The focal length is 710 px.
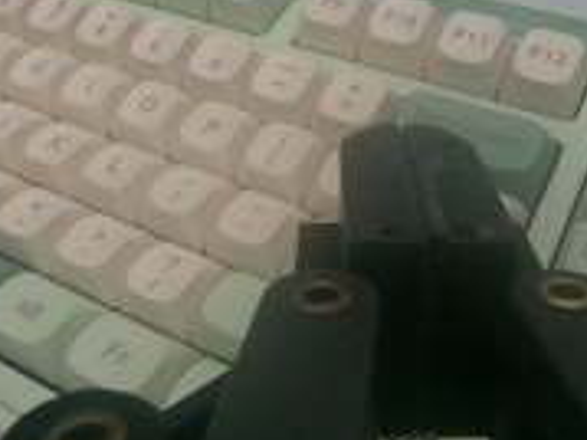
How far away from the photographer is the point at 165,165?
6.59 inches

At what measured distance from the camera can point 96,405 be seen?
0.207 ft

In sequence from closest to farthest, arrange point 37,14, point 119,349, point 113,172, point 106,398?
1. point 106,398
2. point 119,349
3. point 113,172
4. point 37,14

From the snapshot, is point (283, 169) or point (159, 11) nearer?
point (283, 169)

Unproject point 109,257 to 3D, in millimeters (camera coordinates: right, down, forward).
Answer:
(-38, 8, 152)

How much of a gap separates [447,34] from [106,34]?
0.09 metres

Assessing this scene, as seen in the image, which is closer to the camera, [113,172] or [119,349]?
[119,349]

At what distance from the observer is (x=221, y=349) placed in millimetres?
140

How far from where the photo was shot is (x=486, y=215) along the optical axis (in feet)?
0.28

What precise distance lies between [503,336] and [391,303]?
0.01 meters

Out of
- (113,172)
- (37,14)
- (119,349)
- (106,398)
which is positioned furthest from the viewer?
(37,14)

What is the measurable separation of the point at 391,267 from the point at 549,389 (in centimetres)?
2.3

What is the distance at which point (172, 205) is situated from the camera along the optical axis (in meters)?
0.16

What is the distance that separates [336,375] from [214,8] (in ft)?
0.50

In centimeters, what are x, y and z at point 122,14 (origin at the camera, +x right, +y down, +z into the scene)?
(-4.6, -5.6, 19.5)

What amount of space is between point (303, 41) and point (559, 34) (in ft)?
0.21

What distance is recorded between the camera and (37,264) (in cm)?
15.9

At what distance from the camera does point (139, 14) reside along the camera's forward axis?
0.643ft

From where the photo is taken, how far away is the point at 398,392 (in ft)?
0.28

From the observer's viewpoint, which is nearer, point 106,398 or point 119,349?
point 106,398

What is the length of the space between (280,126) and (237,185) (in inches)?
0.66

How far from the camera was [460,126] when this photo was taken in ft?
0.51

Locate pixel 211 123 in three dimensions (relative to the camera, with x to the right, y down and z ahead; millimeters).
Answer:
(-19, -23, 170)
